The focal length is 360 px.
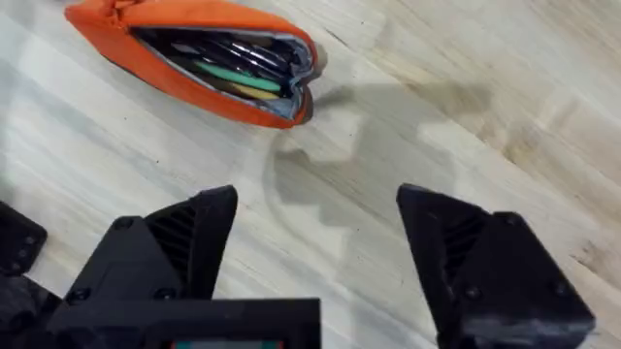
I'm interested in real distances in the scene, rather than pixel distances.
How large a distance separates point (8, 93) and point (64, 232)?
17.1cm

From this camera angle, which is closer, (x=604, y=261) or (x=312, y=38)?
(x=312, y=38)

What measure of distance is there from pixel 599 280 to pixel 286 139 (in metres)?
0.388

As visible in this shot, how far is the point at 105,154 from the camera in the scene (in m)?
0.408

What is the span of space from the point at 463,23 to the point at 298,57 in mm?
175

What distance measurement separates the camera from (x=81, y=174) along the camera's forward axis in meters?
0.414

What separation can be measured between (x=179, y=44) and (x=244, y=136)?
0.379 ft

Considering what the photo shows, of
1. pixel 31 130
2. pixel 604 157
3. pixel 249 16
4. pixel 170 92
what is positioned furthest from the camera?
pixel 31 130

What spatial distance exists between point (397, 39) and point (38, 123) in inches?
16.23

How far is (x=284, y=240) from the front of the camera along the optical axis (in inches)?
16.34

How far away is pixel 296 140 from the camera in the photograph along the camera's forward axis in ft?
1.286

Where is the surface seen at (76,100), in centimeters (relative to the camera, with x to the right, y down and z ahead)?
(-26.8, -7.8, 39.8)

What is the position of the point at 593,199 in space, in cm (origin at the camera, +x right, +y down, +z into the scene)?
(30.3, 3.2, 38.5)

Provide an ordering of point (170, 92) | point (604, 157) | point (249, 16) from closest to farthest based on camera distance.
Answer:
point (249, 16) < point (170, 92) < point (604, 157)

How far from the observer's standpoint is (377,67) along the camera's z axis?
372 mm

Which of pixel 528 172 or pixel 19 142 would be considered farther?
pixel 19 142

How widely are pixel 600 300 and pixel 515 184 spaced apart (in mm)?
172

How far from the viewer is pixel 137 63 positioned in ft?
1.068

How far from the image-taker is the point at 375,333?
0.431 m

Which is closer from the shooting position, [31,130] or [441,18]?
[441,18]

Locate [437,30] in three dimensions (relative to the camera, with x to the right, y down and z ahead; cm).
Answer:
(12.5, -14.2, 36.2)

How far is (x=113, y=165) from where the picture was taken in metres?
0.410

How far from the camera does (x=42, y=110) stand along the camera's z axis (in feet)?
1.320
